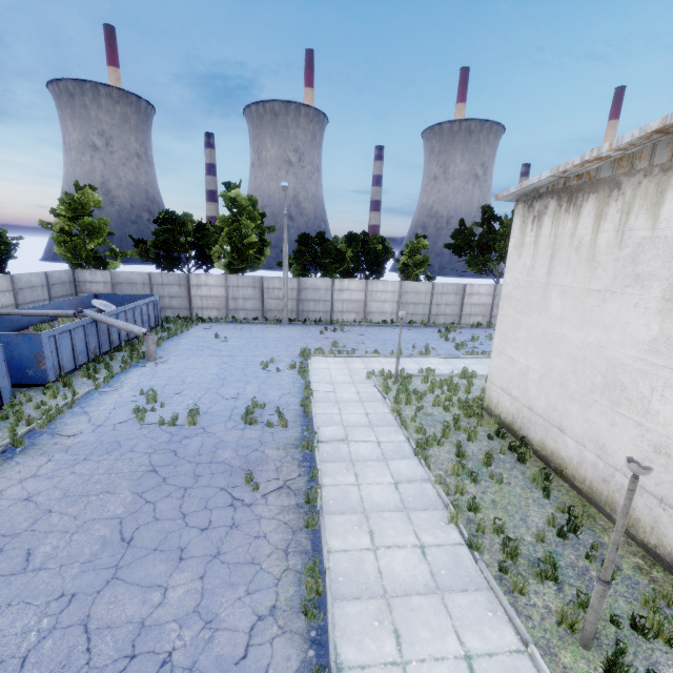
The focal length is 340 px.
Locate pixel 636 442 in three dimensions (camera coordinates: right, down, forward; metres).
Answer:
(6.62, 2.33, 7.42)

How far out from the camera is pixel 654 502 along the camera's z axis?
23.1 ft

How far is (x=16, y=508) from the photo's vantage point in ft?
25.0

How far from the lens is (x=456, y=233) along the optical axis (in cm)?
3288

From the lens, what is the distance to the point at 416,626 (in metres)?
5.56

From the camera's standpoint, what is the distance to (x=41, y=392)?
13359mm

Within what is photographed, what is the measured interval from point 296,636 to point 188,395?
401 inches

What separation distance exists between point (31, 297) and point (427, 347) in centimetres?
2591

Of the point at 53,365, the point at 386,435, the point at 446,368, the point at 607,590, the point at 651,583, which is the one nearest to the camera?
the point at 607,590

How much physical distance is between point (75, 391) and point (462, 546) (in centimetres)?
1427

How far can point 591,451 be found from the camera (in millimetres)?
8547

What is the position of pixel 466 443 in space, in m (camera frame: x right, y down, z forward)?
(4.29, 3.52, 11.11)

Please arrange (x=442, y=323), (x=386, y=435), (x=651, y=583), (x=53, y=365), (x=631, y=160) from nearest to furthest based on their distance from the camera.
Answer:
1. (x=651, y=583)
2. (x=631, y=160)
3. (x=386, y=435)
4. (x=53, y=365)
5. (x=442, y=323)

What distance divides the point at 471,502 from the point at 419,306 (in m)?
22.5

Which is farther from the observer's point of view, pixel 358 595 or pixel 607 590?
pixel 358 595

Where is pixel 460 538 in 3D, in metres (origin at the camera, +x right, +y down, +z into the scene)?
(2.69, 4.41, 7.33)

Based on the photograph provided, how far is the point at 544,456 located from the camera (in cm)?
1017

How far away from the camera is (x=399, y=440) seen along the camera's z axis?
1112cm

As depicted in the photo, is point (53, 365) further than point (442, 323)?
No

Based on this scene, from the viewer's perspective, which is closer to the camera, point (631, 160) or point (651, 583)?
point (651, 583)

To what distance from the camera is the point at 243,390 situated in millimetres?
14406

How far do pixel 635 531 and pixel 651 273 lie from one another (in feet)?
18.5

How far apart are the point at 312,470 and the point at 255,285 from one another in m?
21.0
